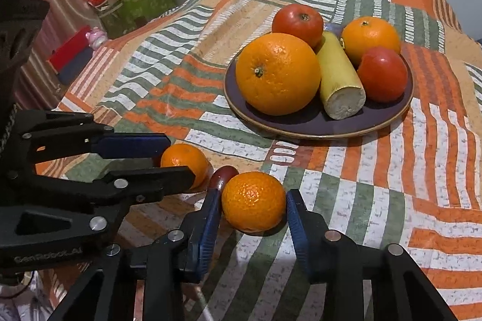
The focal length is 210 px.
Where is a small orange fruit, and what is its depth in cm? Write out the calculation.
Pixel: (253, 198)
Edges: (251, 171), (256, 232)
Size in the image = √((256 − 251)² + (232 − 171)²) = 61 px
Real size ≈ 3.3 cm
Depth = focal length × real size ÷ size in the image = 210 × 3.3 ÷ 61 = 11.4 cm
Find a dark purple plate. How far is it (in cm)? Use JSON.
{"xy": [310, 122], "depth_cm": 16.4}
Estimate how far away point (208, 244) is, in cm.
7.9
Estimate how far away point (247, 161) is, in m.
0.155
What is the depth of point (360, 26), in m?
0.163
